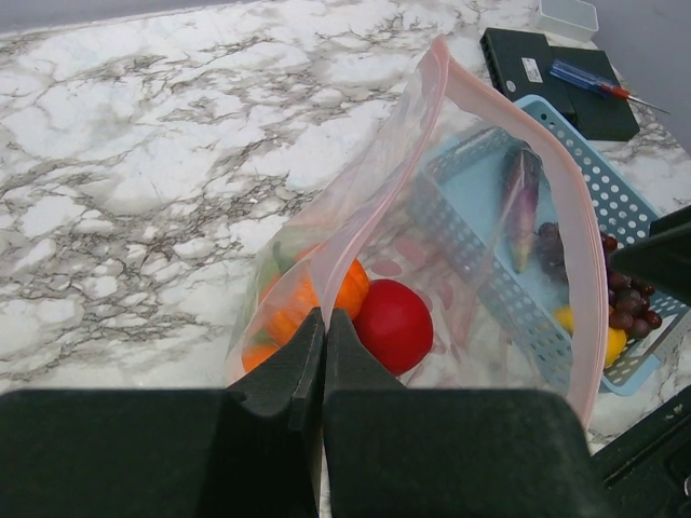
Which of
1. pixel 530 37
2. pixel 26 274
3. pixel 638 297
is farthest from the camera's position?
pixel 530 37

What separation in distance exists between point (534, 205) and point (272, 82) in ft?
1.21

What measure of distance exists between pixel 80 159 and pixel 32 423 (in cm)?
51.5

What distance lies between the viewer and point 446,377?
436 millimetres

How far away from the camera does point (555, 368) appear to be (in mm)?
428

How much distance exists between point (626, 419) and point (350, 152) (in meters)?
0.43

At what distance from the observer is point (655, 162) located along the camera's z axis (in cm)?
62.5

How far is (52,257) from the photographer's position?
40.8cm

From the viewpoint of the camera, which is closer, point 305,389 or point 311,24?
point 305,389

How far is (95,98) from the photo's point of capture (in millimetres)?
486

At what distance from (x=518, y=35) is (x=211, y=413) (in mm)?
758

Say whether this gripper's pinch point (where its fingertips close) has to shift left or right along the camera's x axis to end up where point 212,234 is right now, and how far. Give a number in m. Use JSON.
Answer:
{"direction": "left", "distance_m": 0.138}

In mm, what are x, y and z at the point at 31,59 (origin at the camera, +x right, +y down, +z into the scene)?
(-372, -239, 490)

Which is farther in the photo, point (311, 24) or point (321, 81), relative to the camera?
point (311, 24)

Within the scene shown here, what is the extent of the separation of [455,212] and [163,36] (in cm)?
43.8

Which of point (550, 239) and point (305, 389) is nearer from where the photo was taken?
point (305, 389)

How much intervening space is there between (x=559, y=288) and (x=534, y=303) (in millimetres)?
121

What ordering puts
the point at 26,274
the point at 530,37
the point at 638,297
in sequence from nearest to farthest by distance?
1. the point at 26,274
2. the point at 638,297
3. the point at 530,37

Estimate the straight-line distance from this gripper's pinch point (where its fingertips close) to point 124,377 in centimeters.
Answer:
31.3

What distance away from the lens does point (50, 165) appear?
0.44 meters

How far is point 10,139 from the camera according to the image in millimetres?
447

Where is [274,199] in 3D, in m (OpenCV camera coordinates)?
(-0.084, -0.074, 0.478)

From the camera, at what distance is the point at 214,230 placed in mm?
450

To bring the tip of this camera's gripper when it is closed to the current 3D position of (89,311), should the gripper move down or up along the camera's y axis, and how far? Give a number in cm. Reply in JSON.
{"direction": "down", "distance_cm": 2.6}

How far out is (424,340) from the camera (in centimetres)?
32.1

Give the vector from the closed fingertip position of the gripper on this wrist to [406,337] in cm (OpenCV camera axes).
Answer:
(4.9, 3.5, 16.5)

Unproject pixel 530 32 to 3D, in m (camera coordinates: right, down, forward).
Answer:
(0.282, -0.359, 0.649)
